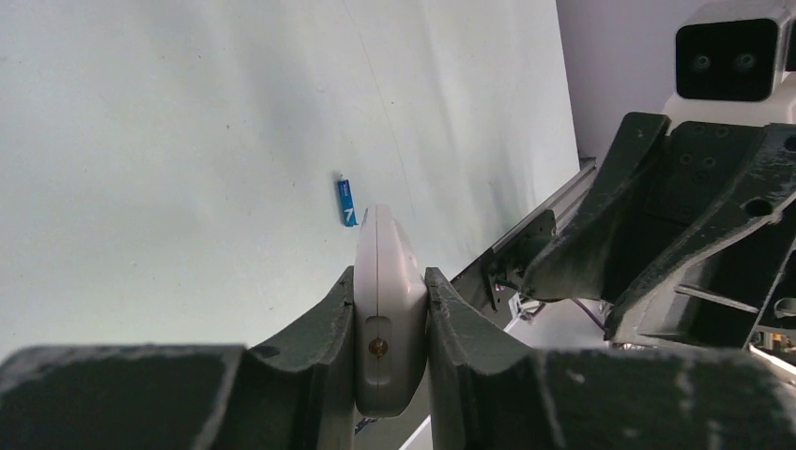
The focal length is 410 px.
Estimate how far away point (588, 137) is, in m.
0.755
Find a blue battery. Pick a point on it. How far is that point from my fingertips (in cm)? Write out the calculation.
Where the fingertips would meet: pixel (396, 277), depth ≈ 14.9 cm
Blue battery: pixel (344, 187), depth ≈ 36.1 cm
Ahead = object depth - fingertip depth = 36.1 - 14.9 = 21.2 cm
Right of the fingertips ≈ -4.9 cm
Down from the fingertips ≈ -5.3 cm
Total distance = sqrt(ahead^2 + right^2 + down^2) = sqrt(21.2^2 + (-4.9)^2 + (-5.3)^2) = 22.4 cm
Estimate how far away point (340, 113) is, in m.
0.362
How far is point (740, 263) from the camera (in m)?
0.169
